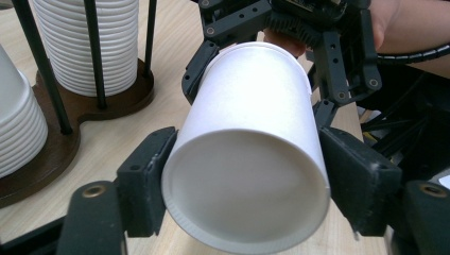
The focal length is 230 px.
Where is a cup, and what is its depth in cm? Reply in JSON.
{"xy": [245, 187], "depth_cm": 7.4}
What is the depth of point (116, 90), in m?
0.23
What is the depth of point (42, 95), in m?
0.20
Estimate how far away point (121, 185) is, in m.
0.07
